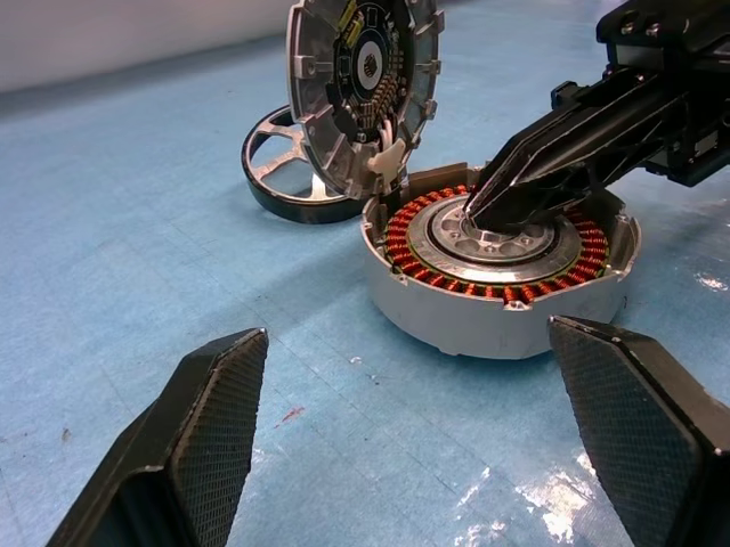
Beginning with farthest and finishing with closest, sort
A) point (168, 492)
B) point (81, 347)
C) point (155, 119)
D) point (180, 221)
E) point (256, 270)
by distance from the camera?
1. point (155, 119)
2. point (180, 221)
3. point (256, 270)
4. point (81, 347)
5. point (168, 492)

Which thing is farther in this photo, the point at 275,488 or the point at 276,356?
the point at 276,356

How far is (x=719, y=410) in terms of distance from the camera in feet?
0.21

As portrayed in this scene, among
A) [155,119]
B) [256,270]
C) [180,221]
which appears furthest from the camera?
[155,119]

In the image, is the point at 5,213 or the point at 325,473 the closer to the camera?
the point at 325,473

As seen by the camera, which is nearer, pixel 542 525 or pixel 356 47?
pixel 542 525

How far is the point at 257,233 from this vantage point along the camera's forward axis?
225mm

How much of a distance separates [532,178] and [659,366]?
86mm

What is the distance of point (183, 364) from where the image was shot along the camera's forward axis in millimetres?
79

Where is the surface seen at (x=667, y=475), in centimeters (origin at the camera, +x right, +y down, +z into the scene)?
(4.5, 3.0, 6.6)

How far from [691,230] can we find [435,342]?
0.15 m

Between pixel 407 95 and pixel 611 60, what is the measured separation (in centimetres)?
7.4

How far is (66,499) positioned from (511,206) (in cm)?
15.8

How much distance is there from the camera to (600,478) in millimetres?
87

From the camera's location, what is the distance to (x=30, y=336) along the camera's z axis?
0.17m

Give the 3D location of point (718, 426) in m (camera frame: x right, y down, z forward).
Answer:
(0.049, 0.021, 0.061)

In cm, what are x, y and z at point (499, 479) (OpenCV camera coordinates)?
(3.6, 5.4, 11.9)

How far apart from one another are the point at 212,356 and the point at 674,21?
0.544 feet

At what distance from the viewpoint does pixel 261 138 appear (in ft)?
0.81

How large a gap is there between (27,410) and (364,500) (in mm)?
114

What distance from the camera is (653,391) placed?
0.228 feet

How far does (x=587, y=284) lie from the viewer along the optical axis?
0.409 feet

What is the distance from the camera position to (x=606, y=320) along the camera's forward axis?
141mm
